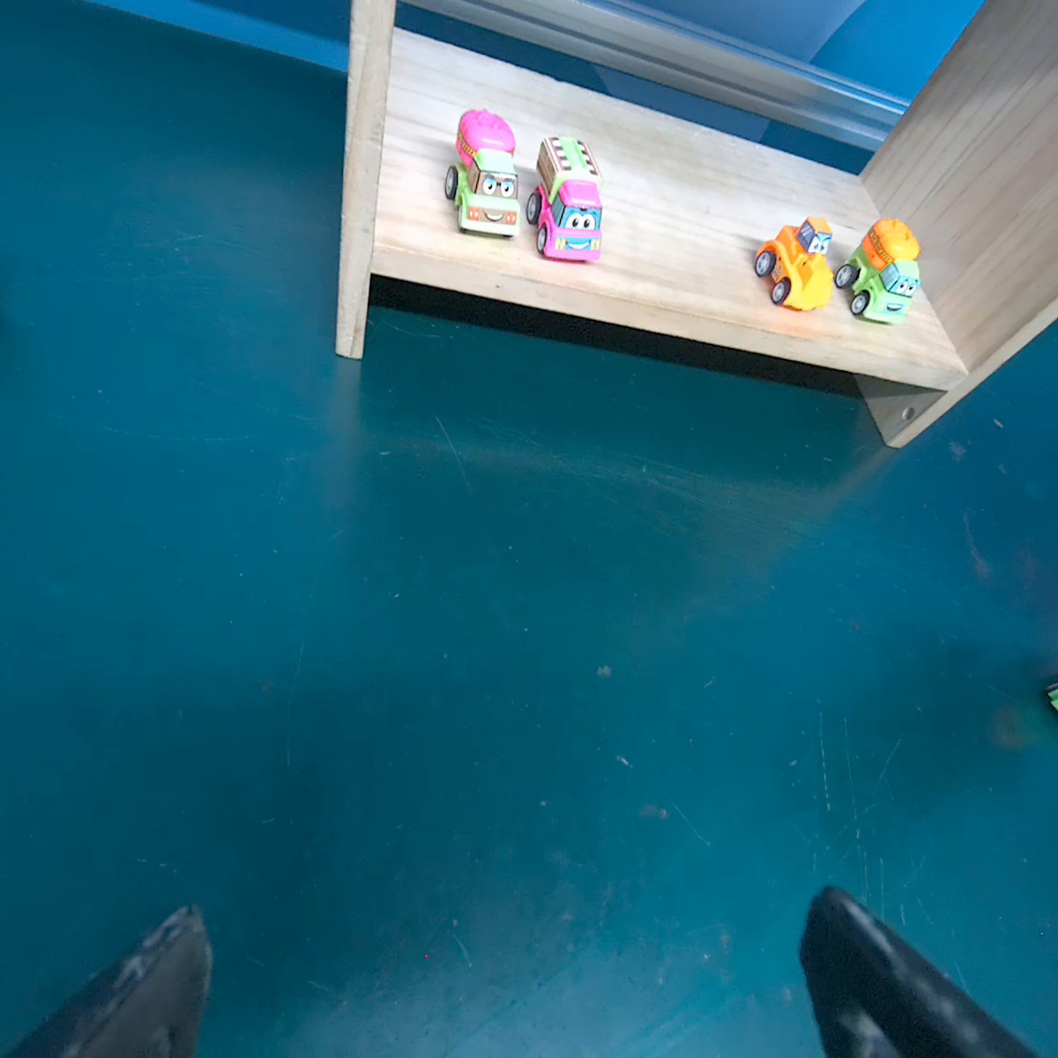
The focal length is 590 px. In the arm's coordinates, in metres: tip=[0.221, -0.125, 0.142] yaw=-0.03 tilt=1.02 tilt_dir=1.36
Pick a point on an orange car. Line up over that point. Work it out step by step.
Orange car: at (793, 258)
Spot straight below the gripper: (386, 941)
Offset right in the picture ≈ 0.185 m
Offset up in the picture ≈ 0.305 m
Picture right, in the arm's axes = (cos(yaw), sin(yaw)) = (cos(-0.03), sin(-0.03)) = (1.000, -0.030)
Picture up, in the arm's axes = (-sin(yaw), cos(yaw)) = (0.030, 1.000)
Move = offset right × picture right + offset up × picture up = 0.185 × (1.000, -0.030) + 0.305 × (0.030, 1.000) = (0.194, 0.299) m
New position = tip + move = (0.221, -0.125) + (0.194, 0.299) = (0.415, 0.174) m
Length of the move = √(0.194² + 0.299²) = 0.356 m
Lined up already (within 0.02 m)? 0.356 ≥ 0.02, so no
